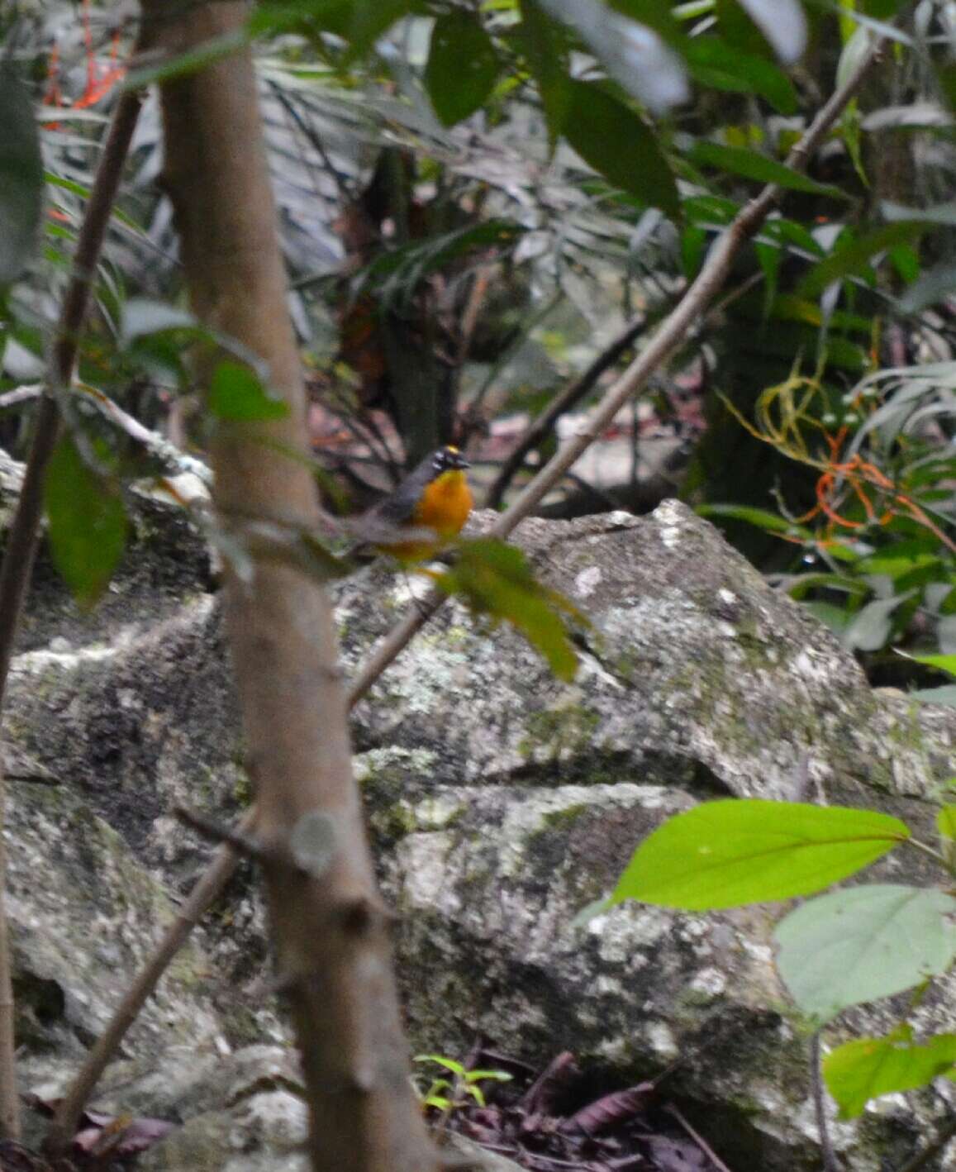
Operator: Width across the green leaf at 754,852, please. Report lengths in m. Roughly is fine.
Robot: 0.05
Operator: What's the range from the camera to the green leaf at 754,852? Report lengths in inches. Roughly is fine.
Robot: 43
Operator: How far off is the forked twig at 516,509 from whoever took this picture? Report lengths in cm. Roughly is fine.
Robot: 123
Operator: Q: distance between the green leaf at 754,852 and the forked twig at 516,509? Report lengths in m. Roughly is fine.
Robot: 0.27
